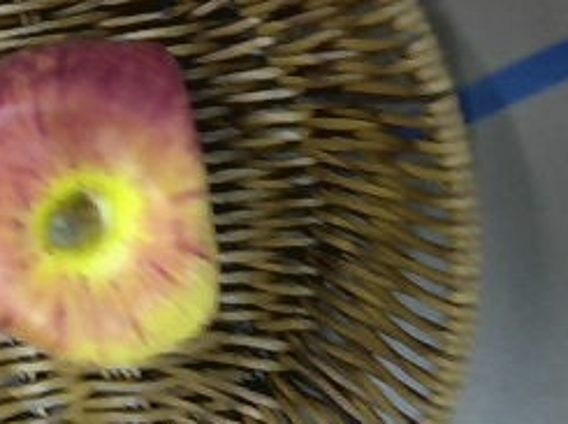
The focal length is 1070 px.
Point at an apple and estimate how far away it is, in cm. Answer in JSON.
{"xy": [73, 193], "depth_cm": 21.8}
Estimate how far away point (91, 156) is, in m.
0.217
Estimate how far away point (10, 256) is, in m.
0.217
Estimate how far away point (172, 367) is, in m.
0.288
